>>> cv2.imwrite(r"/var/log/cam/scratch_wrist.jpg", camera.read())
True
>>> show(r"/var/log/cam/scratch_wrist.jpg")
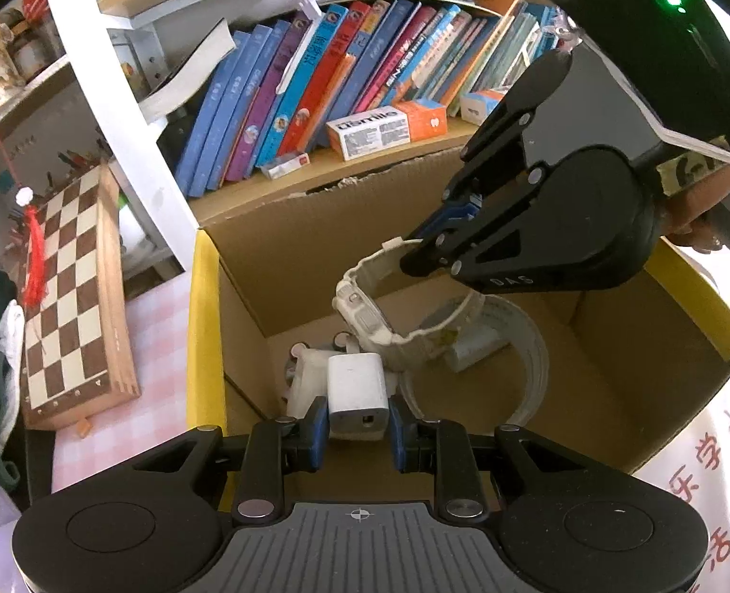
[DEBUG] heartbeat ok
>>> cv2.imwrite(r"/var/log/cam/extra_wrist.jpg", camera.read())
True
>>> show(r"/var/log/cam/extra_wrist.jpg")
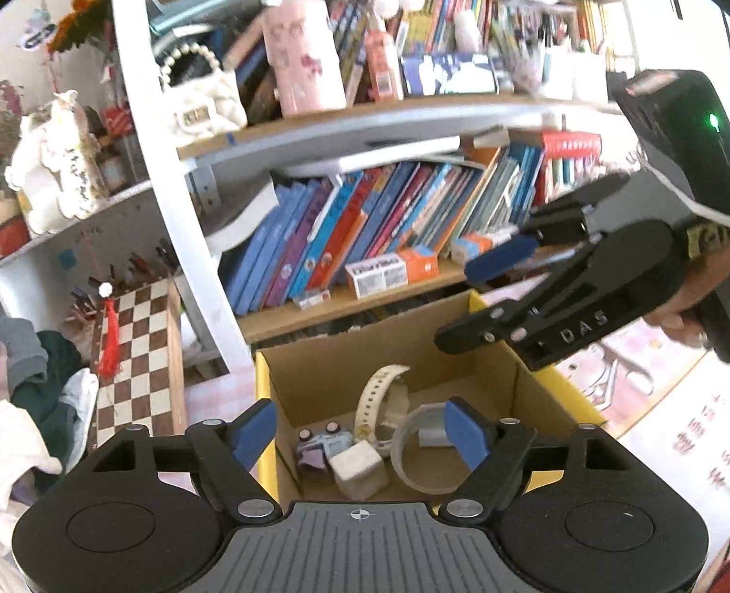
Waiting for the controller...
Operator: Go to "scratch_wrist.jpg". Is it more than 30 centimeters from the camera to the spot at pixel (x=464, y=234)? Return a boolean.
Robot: false
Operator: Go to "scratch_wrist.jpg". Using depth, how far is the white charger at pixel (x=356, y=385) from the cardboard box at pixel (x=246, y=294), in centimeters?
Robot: about 14.5 centimeters
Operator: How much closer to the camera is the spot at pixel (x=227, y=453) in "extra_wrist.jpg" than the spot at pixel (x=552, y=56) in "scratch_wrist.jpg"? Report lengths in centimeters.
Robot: 4.3 centimeters
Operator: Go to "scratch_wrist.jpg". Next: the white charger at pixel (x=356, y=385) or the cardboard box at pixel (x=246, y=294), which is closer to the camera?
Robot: the white charger
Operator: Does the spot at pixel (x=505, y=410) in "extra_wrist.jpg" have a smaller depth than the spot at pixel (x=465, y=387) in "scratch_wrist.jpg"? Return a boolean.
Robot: false
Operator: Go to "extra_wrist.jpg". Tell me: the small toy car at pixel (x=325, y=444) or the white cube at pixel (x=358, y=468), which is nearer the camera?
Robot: the white cube
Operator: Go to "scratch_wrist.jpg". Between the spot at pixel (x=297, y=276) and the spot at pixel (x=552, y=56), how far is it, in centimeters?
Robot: about 21.5 centimeters
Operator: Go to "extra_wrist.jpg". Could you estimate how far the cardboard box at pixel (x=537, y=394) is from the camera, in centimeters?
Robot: about 27.5 centimeters
